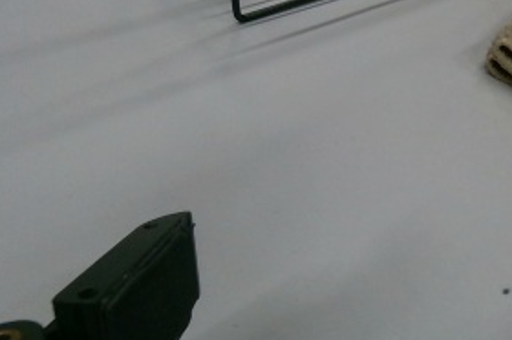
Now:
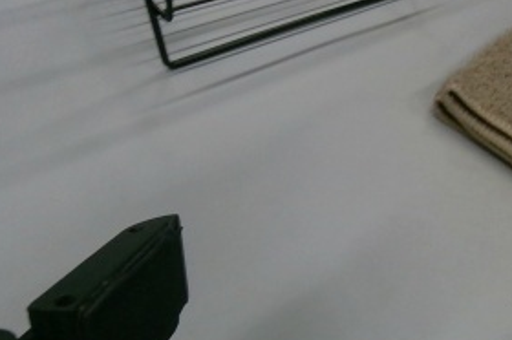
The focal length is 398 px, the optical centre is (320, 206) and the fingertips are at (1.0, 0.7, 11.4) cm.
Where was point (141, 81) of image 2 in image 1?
[215, 32]
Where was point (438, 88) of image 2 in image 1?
[489, 45]
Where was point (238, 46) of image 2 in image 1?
[306, 2]
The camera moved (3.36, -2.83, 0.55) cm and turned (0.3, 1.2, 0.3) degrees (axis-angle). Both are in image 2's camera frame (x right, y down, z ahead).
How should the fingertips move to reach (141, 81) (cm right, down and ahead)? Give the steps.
In image 1: (215, 32)
Lens distortion: small
With the camera's turn undone = (215, 32) rotated by (-0.3, -1.2, -0.3) degrees = (205, 34)
Shift in x = 205 − 141 = 64 px
Pixels from centre = 205 − 320 = -115 px
Depth = (focal length × move right − pixels from centre × move ahead) ÷ shift = (398 × 3.36 − (-115) × 0.55) ÷ 64 = (1337.28 − (-63.25)) ÷ 64 = 1400.53 ÷ 64 = 21.9 cm
Right of the camera = (x − centre x) × depth ÷ focal length = (141 − 320) × 21.9 ÷ 398 = -9.8 cm
Down from the camera = (y − centre y) × depth ÷ focal length = (81 − 206) × 21.9 ÷ 398 = -6.9 cm
From the fingertips = (right, down, depth) − fingertips = (-9.8, -6.9, 21.9) − (1.0, 0.7, 11.4) = (-10.8, -7.6, 10.5) cm
Between the fingers? no
